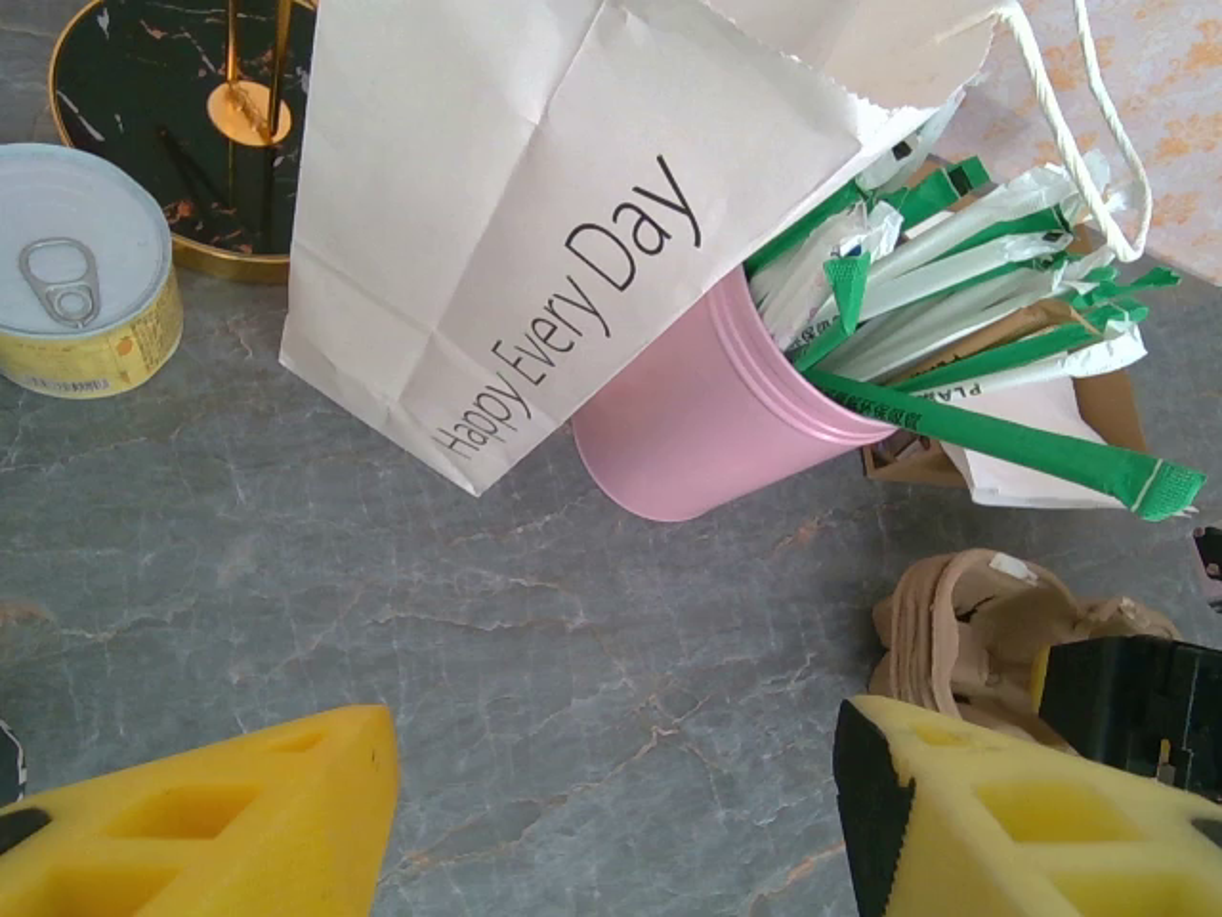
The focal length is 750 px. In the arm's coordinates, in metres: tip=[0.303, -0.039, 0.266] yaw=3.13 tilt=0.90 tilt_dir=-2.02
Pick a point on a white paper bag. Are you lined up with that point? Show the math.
White paper bag: at (516, 211)
Going straight down, the gripper lands at: (328, 728)
Offset right in the image ≈ 0.007 m
Offset up in the image ≈ 0.126 m
Image right, in the arm's axes = (cos(yaw), sin(yaw)) = (cos(3.13), sin(3.13)) = (-1.000, 0.012)
Image up, in the arm's axes = (-sin(yaw), cos(yaw)) = (-0.012, -1.000)
Move = offset right · image right + offset up · image up = 0.007 · (-1.000, 0.012) + 0.126 · (-0.012, -1.000) = (-0.009, -0.126) m
New position = tip + move = (0.303, -0.039) + (-0.009, -0.126) = (0.294, -0.165) m
Distance to move = √((-0.009)² + (-0.126)²) = 0.126 m
Lined up (within 0.02 m)? 0.126 ≥ 0.02, so no
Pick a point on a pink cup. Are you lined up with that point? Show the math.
Pink cup: at (697, 430)
Going straight down, the gripper lands at: (328, 728)
Offset right in the image ≈ 0.122 m
Offset up in the image ≈ 0.117 m
Image right, in the arm's axes = (cos(yaw), sin(yaw)) = (cos(3.13), sin(3.13)) = (-1.000, 0.012)
Image up, in the arm's axes = (-sin(yaw), cos(yaw)) = (-0.012, -1.000)
Move = offset right · image right + offset up · image up = 0.122 · (-1.000, 0.012) + 0.117 · (-0.012, -1.000) = (-0.123, -0.116) m
New position = tip + move = (0.303, -0.039) + (-0.123, -0.116) = (0.180, -0.155) m
Distance to move = √((-0.123)² + (-0.116)²) = 0.169 m
Lined up (within 0.02 m)? 0.169 ≥ 0.02, so no
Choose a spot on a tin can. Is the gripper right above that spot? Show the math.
Tin can: at (77, 268)
Going straight down, the gripper lands at: (328, 728)
Offset right in the image ≈ -0.110 m
Offset up in the image ≈ 0.153 m
Image right, in the arm's axes = (cos(yaw), sin(yaw)) = (cos(3.13), sin(3.13)) = (-1.000, 0.012)
Image up, in the arm's axes = (-sin(yaw), cos(yaw)) = (-0.012, -1.000)
Move = offset right · image right + offset up · image up = -0.110 · (-1.000, 0.012) + 0.153 · (-0.012, -1.000) = (0.108, -0.154) m
New position = tip + move = (0.303, -0.039) + (0.108, -0.154) = (0.411, -0.193) m
Distance to move = √(0.108² + (-0.154)²) = 0.188 m
Lined up (within 0.02 m)? 0.188 ≥ 0.02, so no
